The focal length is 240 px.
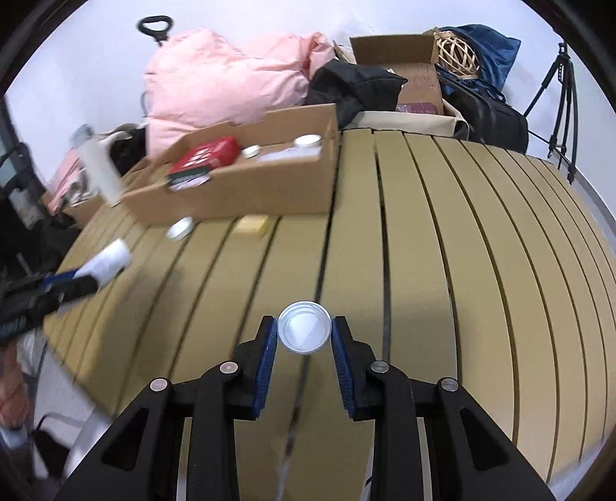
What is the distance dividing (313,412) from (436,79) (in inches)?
26.81

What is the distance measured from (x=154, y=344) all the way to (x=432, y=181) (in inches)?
14.55

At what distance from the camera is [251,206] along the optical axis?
252mm

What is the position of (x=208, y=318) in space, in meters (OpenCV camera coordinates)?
(-0.086, 0.051, 0.198)

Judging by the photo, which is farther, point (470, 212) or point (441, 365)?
point (470, 212)

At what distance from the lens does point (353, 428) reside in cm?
12.5

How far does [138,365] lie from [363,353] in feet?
0.711

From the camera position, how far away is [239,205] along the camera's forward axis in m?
0.252

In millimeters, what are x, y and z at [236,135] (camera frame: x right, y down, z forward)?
(-124, -233, 381)

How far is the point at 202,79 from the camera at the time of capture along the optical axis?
0.336 meters

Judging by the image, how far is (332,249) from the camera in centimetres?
22.2

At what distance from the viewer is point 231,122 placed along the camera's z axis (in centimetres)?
36.3

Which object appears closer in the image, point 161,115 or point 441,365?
point 441,365

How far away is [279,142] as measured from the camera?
0.383 m

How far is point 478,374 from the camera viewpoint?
0.409 feet

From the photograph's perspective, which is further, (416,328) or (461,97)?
(461,97)

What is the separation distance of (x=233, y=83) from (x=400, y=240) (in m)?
0.406
